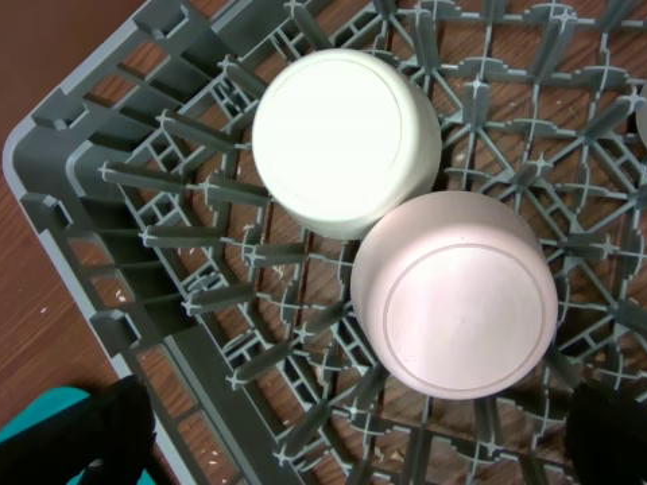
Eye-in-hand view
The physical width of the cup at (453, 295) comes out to 98 mm.
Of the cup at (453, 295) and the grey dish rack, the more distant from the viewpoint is the grey dish rack.
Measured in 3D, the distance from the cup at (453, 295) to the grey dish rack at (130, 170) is 228 mm.
